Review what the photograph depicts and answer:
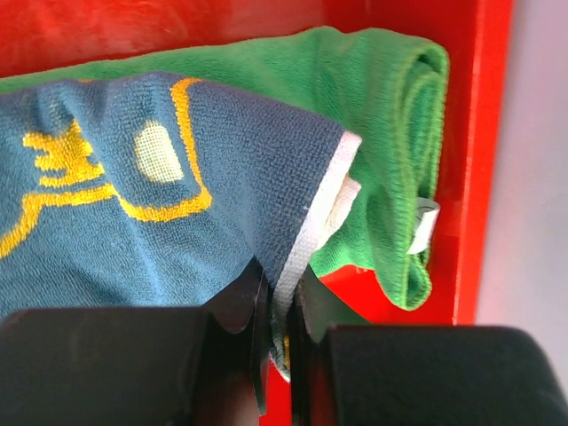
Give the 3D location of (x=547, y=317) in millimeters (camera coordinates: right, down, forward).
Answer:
(118, 47, 155)

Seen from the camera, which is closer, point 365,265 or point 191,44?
point 191,44

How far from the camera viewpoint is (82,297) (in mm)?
169

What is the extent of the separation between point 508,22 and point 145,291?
19.0 centimetres

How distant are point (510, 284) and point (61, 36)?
24.1 centimetres

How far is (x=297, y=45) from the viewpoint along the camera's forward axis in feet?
0.56

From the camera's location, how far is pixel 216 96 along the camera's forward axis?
0.12 m

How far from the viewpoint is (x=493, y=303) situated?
18.7 centimetres

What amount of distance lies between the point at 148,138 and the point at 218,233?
50 mm

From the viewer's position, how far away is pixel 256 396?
92 millimetres

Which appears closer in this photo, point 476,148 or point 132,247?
point 476,148

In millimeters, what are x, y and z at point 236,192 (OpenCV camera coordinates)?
(-17, -7, 120)

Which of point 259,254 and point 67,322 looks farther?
point 259,254

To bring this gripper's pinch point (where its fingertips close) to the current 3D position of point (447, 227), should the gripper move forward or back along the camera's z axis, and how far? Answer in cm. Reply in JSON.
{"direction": "forward", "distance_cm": 2.1}

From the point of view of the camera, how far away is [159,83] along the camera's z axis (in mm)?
131

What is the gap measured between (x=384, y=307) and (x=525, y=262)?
127 mm

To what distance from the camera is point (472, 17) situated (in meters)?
0.12

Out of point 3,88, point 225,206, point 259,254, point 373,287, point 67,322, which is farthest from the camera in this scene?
point 373,287

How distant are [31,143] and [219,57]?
90mm

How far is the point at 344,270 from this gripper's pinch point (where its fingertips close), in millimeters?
117

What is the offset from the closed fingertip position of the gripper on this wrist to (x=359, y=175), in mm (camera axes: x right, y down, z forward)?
(41, -37, 28)

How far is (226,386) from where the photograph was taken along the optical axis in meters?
0.06

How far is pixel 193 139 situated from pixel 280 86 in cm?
6.6

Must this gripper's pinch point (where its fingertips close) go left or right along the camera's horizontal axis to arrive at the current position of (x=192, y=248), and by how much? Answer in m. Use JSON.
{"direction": "left", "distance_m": 0.040}

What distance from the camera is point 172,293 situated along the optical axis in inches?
6.60

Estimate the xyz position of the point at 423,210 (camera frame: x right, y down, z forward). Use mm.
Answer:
(65, -1, 163)

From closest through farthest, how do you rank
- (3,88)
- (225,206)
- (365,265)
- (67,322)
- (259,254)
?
(67,322) → (259,254) → (225,206) → (3,88) → (365,265)
